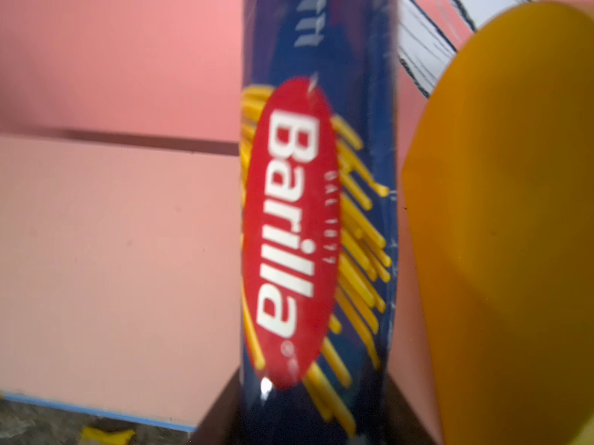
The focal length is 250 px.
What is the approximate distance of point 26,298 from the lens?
161 millimetres

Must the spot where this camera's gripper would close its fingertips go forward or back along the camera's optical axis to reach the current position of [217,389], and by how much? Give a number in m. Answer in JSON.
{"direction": "forward", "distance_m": 0.032}

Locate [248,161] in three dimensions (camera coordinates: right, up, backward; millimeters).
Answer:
(-13, 15, -66)

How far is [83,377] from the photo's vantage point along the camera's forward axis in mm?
131

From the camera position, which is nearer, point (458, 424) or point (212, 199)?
point (458, 424)

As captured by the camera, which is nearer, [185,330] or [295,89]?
[295,89]

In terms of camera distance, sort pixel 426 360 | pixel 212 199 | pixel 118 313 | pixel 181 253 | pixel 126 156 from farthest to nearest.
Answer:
pixel 126 156 → pixel 212 199 → pixel 181 253 → pixel 118 313 → pixel 426 360

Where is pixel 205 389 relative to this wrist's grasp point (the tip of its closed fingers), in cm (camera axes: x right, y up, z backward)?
(-5.1, -2.5, -3.2)

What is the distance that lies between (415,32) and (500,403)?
306 mm

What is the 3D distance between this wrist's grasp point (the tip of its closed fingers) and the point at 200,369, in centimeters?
7.0

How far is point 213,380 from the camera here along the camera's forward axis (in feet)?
0.420

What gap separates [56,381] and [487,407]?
0.647 ft

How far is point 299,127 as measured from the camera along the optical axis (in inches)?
2.40

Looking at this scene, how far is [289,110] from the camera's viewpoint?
62 mm

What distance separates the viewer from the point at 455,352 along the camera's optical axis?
0.354ft

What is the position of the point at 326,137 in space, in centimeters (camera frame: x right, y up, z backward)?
(0.7, 1.9, -6.0)

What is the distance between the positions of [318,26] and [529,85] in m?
0.077

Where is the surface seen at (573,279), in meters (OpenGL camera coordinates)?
(0.070, -0.013, -0.060)

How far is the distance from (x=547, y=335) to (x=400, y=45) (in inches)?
11.57

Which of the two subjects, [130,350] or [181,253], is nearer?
[130,350]

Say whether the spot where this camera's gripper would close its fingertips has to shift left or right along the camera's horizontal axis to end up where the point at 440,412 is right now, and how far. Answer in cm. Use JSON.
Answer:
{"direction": "right", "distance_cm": 6.4}

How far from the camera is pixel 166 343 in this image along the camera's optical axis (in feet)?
0.463

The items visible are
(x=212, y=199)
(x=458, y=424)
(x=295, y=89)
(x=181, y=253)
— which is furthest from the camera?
(x=212, y=199)

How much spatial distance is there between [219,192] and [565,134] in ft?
0.680

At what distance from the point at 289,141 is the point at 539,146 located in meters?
0.079

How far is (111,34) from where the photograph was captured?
0.303 metres

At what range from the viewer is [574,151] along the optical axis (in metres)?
0.064
